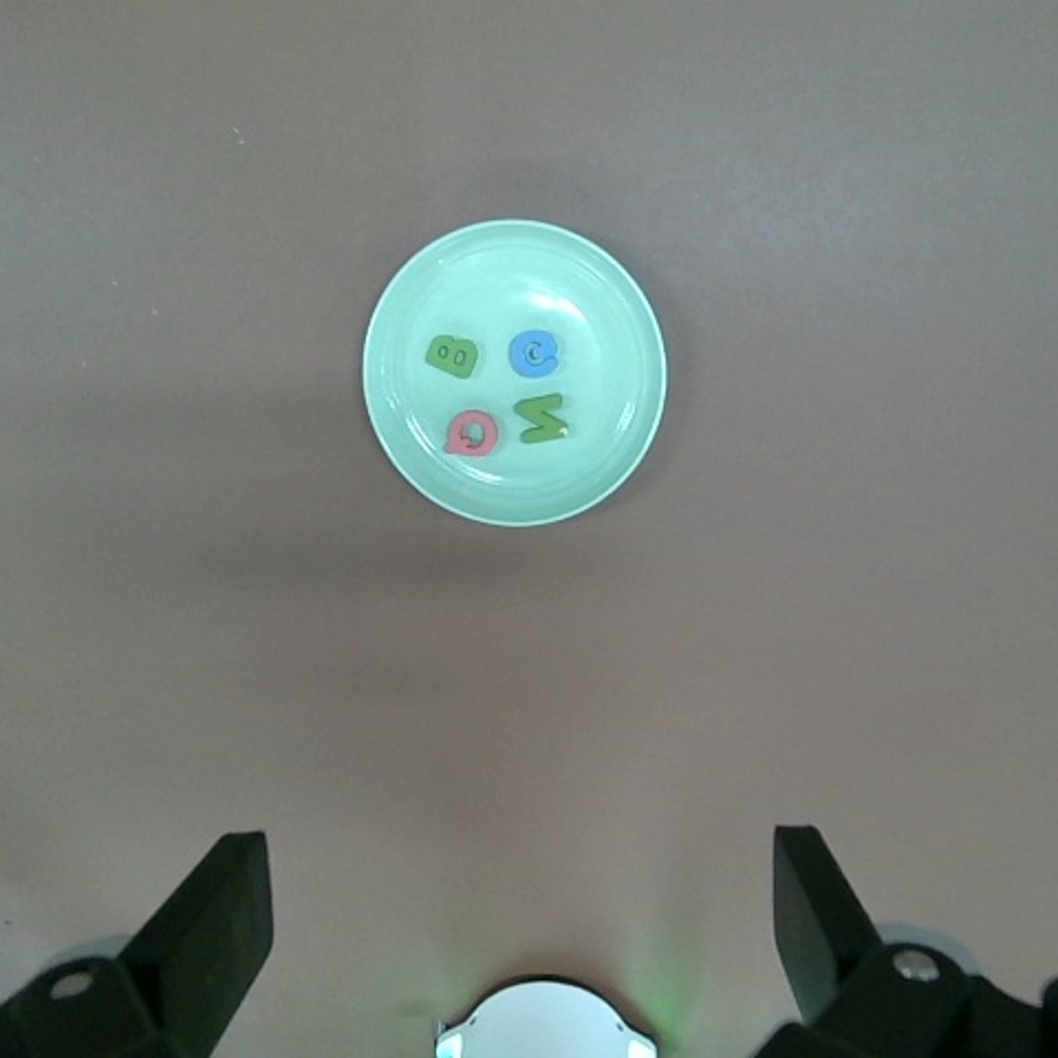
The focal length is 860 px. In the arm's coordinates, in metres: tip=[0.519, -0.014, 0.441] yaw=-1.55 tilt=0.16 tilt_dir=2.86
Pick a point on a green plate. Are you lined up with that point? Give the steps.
Green plate: at (516, 353)
Spot straight below the gripper: (585, 451)
Offset right in the image ≈ -0.046 m
Offset up in the image ≈ 0.067 m
Image right, in the arm's axes = (cos(yaw), sin(yaw)) = (cos(-1.55), sin(-1.55)) = (0.021, -1.000)
Image up, in the arm's axes = (-sin(yaw), cos(yaw)) = (1.000, 0.021)
Move = offset right * image right + offset up * image up = -0.046 * (0.021, -1.000) + 0.067 * (1.000, 0.021) = (0.066, 0.047) m
Goal = tip + move = (0.519, -0.014) + (0.066, 0.047) = (0.585, 0.033) m
Distance to move = sqrt(0.066^2 + 0.047^2) = 0.081 m
Lined up (within 0.02 m)? 0.081 >= 0.02, so no
